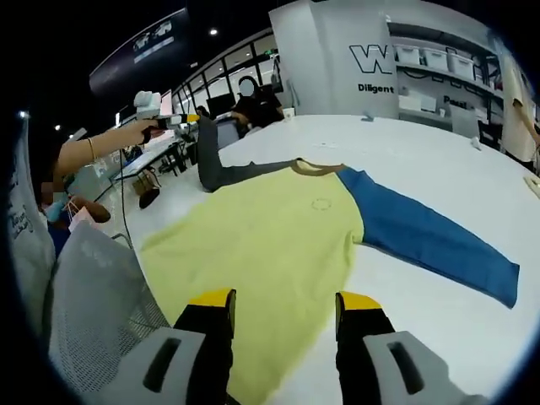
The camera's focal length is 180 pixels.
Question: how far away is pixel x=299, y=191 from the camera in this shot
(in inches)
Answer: 13.6 in

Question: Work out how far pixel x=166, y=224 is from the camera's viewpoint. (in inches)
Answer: 14.4 in

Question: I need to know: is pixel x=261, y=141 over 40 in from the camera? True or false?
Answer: false

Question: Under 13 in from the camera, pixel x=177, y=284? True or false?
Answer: true

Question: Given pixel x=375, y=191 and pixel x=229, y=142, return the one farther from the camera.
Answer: pixel x=229, y=142

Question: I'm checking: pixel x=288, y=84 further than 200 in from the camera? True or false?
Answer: false

